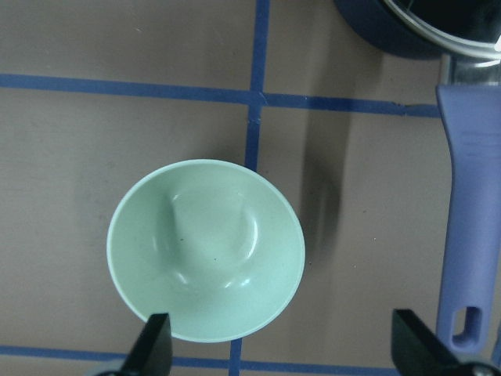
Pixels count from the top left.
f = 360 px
how far do I still have to push forward to be even with the green bowl at 206,242
No need to be exact. -> roughly 139 mm
To grab the green bowl at 206,242, do I steer left or right? -> left
